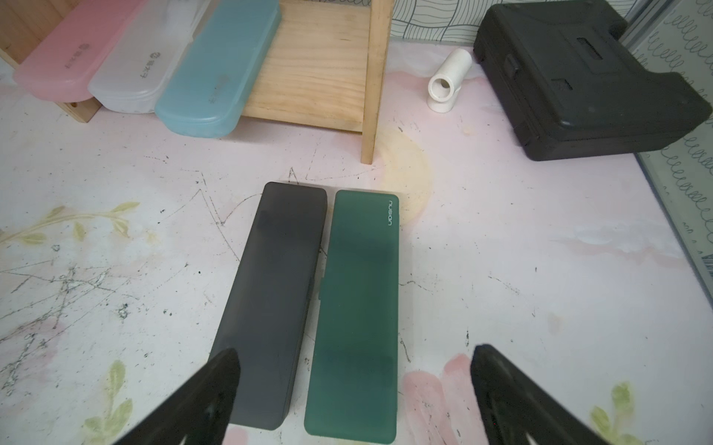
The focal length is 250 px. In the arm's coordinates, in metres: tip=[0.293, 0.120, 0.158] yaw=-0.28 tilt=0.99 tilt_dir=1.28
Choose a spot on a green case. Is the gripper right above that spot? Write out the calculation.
Green case: at (352, 381)
Where the gripper would land: (350, 366)
Gap right in the image ≈ 0.003 m
Gap up in the image ≈ -0.010 m
Image right, in the arm's axes = (cos(yaw), sin(yaw)) = (cos(-0.28), sin(-0.28)) = (0.961, -0.276)
Image up, in the arm's axes = (-sin(yaw), cos(yaw)) = (0.276, 0.961)
Move = gap right * image right + gap up * image up = 0.003 * (0.961, -0.276) + (-0.010) * (0.276, 0.961) = (0.000, -0.010) m
Goal = tip + move = (0.293, 0.120) + (0.000, -0.010) = (0.293, 0.110) m
Distance to move = sqrt(0.000^2 + (-0.010)^2) = 0.010 m
Lined up (within 0.02 m)? 0.010 < 0.02, so yes
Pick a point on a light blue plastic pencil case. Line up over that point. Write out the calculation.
Light blue plastic pencil case: at (201, 102)
Where the gripper would land: (350, 366)
Gap right in the image ≈ -0.145 m
Gap up in the image ≈ 0.202 m
Image right, in the arm's axes = (cos(yaw), sin(yaw)) = (cos(-0.28), sin(-0.28)) = (0.961, -0.276)
Image up, in the arm's axes = (-sin(yaw), cos(yaw)) = (0.276, 0.961)
Move = gap right * image right + gap up * image up = -0.145 * (0.961, -0.276) + 0.202 * (0.276, 0.961) = (-0.084, 0.234) m
Goal = tip + move = (0.293, 0.120) + (-0.084, 0.234) = (0.209, 0.354) m
Distance to move = sqrt((-0.084)^2 + 0.234^2) = 0.249 m
Lined up before moving (within 0.02 m)? 0.249 >= 0.02, so no
